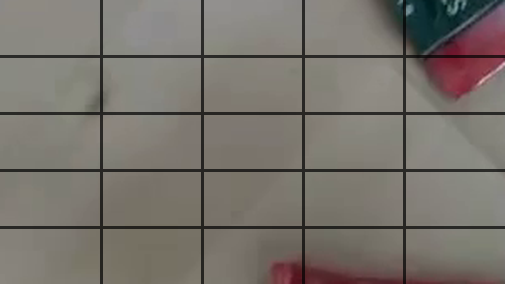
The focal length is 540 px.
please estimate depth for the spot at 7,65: 0.113 m.
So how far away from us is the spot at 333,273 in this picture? I'd estimate 0.115 m.
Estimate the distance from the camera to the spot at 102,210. Approximately 0.115 m.
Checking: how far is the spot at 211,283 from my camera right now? The spot at 211,283 sits about 0.116 m away.
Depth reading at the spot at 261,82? Its depth is about 0.114 m.
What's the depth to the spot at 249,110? Estimated at 0.114 m.
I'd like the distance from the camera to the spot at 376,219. It's 0.116 m away.
